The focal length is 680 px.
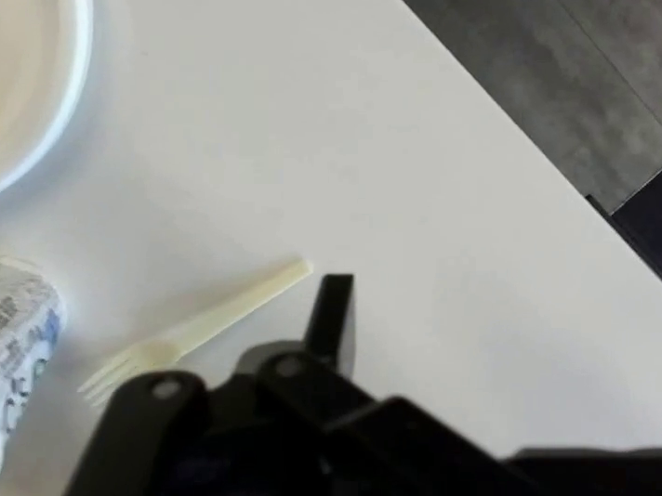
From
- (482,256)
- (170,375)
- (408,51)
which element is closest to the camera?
(170,375)

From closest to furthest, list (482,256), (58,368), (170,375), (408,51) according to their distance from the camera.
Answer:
1. (170,375)
2. (408,51)
3. (482,256)
4. (58,368)

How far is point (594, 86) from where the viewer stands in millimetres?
1188

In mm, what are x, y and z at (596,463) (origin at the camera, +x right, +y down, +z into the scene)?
(37, 30, 92)

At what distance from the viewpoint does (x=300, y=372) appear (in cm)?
11.6

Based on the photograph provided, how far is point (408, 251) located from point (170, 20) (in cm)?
17.6

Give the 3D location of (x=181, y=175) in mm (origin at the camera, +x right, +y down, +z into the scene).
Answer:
(-80, -40, 382)

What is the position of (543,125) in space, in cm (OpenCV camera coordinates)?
(39.3, -22.6, 122.1)

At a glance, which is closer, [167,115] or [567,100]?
[167,115]

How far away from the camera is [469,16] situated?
1.16m

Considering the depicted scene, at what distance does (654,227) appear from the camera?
1272mm

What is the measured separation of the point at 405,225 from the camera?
1.271 feet

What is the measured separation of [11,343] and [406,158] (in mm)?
215

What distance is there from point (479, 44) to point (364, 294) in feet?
2.93

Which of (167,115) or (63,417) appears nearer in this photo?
(167,115)

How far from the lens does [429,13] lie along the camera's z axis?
115.7 cm

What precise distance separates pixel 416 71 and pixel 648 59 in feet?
3.27

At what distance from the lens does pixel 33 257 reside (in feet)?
1.32

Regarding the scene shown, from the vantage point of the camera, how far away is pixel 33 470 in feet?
1.51

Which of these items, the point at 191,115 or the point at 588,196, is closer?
the point at 191,115

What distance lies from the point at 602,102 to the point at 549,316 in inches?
36.47

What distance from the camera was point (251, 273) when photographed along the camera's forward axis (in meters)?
0.40

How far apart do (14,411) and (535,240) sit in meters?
0.28
